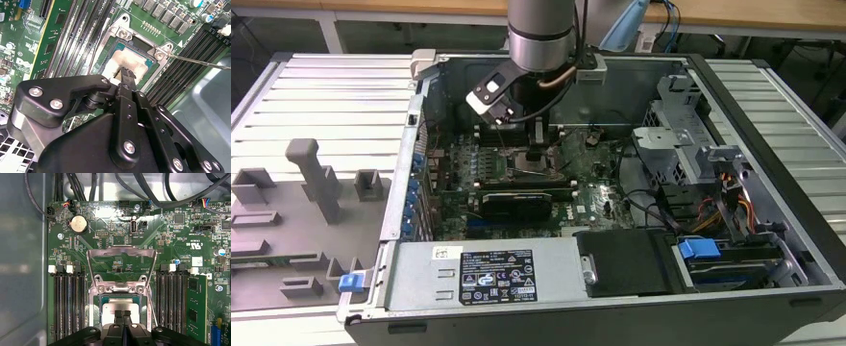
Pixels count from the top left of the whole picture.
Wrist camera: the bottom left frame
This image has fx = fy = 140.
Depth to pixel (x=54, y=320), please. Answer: 174 millimetres
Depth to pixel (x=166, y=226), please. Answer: 176 millimetres
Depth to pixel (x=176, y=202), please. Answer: 168 millimetres
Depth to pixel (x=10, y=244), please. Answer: 119 millimetres
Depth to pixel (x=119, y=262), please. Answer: 176 millimetres
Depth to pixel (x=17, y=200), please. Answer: 126 millimetres
